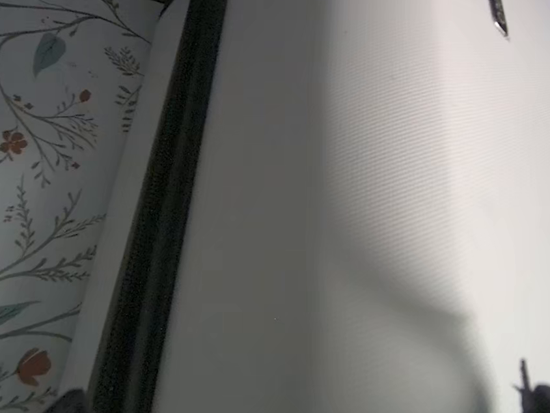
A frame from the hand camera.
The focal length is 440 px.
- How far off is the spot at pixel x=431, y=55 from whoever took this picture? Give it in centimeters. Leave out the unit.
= 11.8
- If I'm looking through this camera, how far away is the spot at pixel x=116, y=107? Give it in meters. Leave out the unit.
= 0.303
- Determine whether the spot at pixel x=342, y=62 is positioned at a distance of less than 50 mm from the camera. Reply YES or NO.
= NO.
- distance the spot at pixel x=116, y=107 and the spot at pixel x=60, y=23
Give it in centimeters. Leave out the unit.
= 6.1
